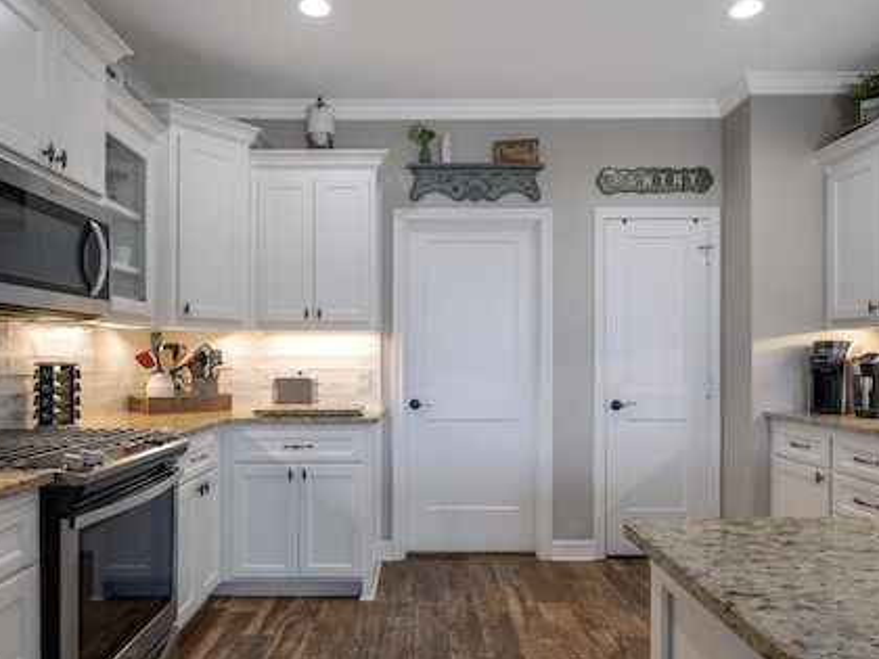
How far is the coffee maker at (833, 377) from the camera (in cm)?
323.0
